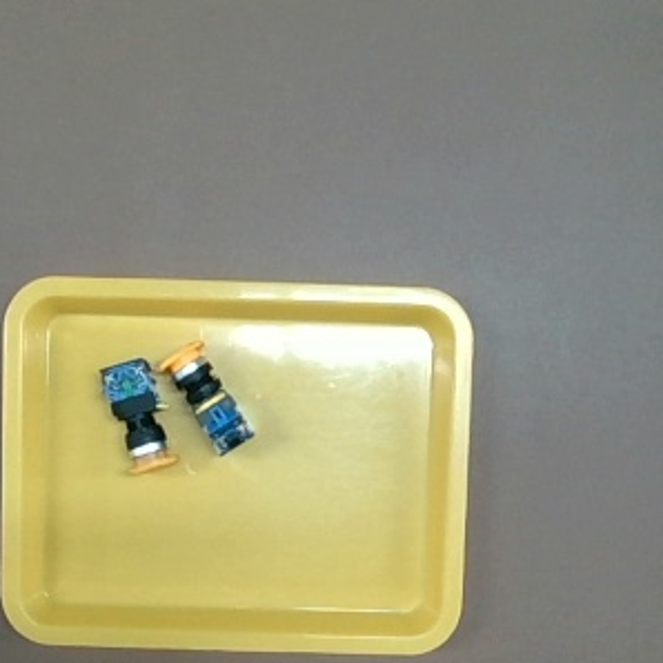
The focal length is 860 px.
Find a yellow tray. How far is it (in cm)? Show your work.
Pixel: (319, 537)
Edges: (3, 459), (466, 472)
Apparent size = sqrt((466 - 3)^2 + (472 - 459)^2) = 463 px
Real size ≈ 33.1 cm
Distance from the camera = focal length * real size / apparent size = 860 * 33.1 / 463 = 61.5 cm
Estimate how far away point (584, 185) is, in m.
0.629
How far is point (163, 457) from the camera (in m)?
0.615
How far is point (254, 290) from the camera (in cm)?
61.1
